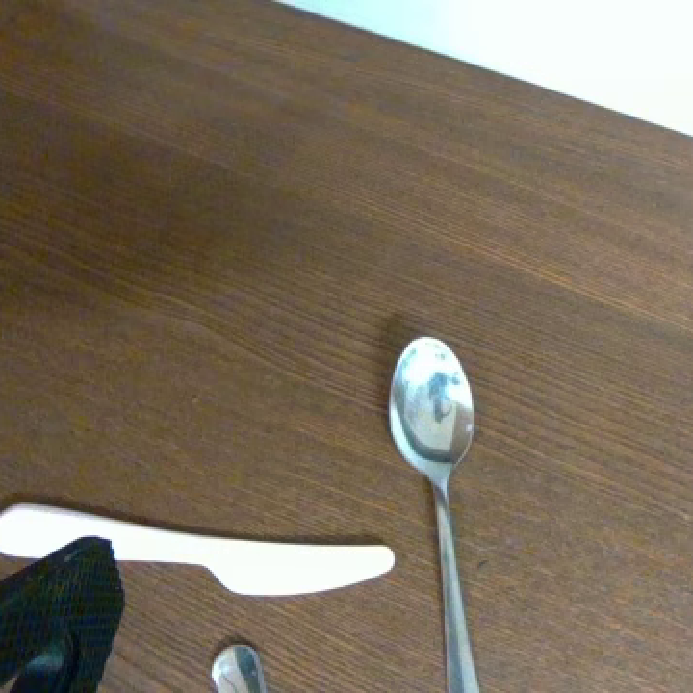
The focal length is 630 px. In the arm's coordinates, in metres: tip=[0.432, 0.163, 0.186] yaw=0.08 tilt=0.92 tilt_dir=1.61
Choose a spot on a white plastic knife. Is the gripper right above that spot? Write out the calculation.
White plastic knife: at (260, 568)
Where the gripper would land: (392, 629)
Error right in the picture ~ -0.059 m
Error up in the picture ~ 0.024 m
Picture right, in the arm's axes = (cos(yaw), sin(yaw)) = (cos(0.08), sin(0.08)) = (0.997, 0.080)
Picture up, in the arm's axes = (-sin(yaw), cos(yaw)) = (-0.080, 0.997)
Move = error right * picture right + error up * picture up = -0.059 * (0.997, 0.080) + 0.024 * (-0.080, 0.997) = (-0.061, 0.019) m
New position = tip + move = (0.432, 0.163) + (-0.061, 0.019) = (0.371, 0.182) m
Distance to move = sqrt((-0.061)**2 + 0.019**2) = 0.064 m
Lined up (within 0.02 m)? 0.064 >= 0.02, so no
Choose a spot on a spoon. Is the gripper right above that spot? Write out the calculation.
Spoon: at (432, 401)
Where the gripper would land: (392, 629)
Error right in the picture ~ 0.016 m
Error up in the picture ~ 0.098 m
Picture right, in the arm's axes = (cos(yaw), sin(yaw)) = (cos(0.08), sin(0.08)) = (0.997, 0.080)
Picture up, in the arm's axes = (-sin(yaw), cos(yaw)) = (-0.080, 0.997)
Move = error right * picture right + error up * picture up = 0.016 * (0.997, 0.080) + 0.098 * (-0.080, 0.997) = (0.008, 0.099) m
New position = tip + move = (0.432, 0.163) + (0.008, 0.099) = (0.440, 0.262) m
Distance to move = sqrt(0.008**2 + 0.099**2) = 0.099 m
Lined up (within 0.02 m)? 0.099 >= 0.02, so no
